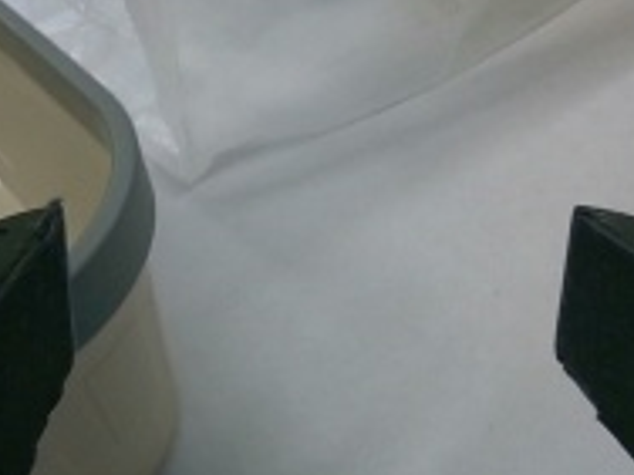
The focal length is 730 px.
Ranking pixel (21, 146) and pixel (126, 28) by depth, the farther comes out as pixel (126, 28).
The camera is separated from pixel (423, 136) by 0.25 meters.
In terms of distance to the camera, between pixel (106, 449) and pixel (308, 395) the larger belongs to pixel (308, 395).
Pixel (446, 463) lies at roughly 0.18 meters from the camera.
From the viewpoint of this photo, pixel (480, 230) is 0.22 meters away.
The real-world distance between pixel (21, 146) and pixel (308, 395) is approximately 0.10 meters.
